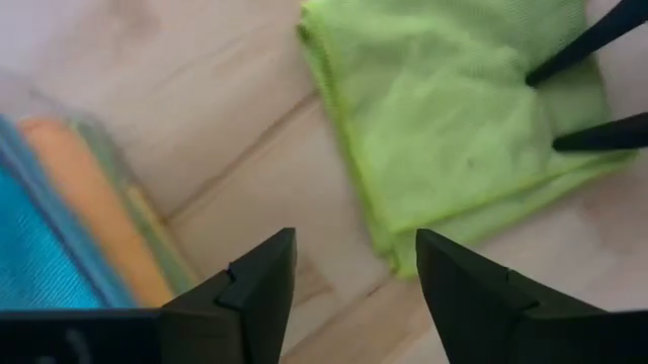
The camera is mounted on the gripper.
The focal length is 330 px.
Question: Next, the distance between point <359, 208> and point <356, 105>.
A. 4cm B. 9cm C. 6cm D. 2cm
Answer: C.

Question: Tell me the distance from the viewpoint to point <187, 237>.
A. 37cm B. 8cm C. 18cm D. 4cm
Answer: C.

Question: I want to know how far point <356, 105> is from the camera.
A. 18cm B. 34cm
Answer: A.

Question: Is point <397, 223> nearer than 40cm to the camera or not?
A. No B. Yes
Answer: B.

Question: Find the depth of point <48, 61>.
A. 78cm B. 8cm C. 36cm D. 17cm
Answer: D.

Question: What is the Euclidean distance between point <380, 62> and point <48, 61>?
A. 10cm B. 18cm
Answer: B.

